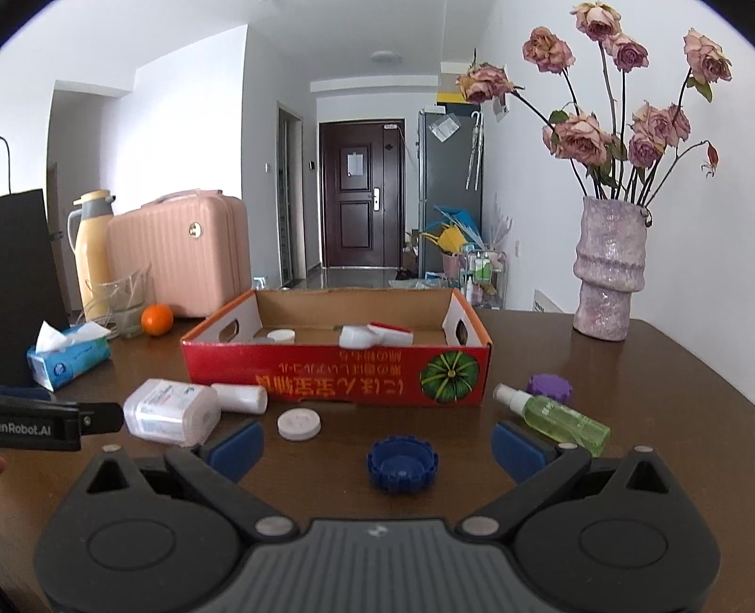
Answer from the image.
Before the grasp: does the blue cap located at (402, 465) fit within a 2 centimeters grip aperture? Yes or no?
No

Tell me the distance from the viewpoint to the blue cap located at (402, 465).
27.0 centimeters

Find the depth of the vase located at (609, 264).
47.4 centimeters

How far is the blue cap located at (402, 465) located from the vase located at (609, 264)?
46.8 centimeters

